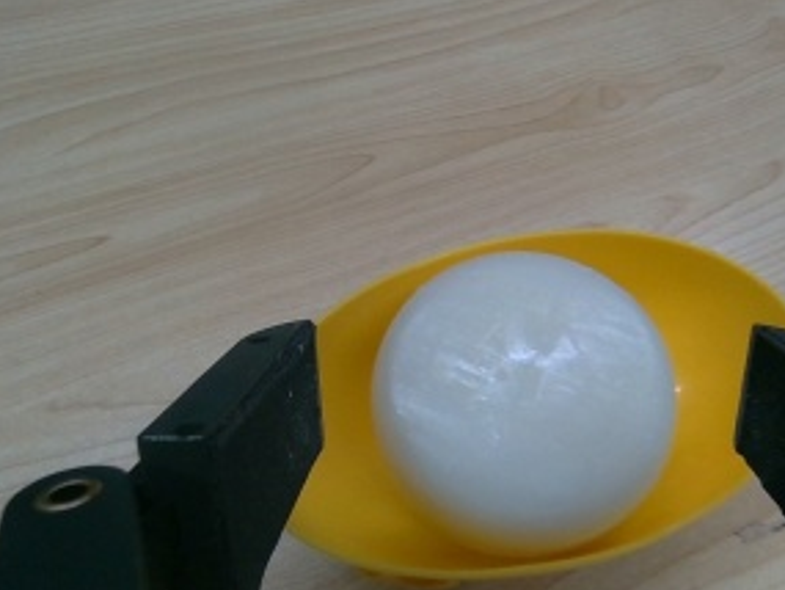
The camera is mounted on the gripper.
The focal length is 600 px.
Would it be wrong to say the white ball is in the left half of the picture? yes
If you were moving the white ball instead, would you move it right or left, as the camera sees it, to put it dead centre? left
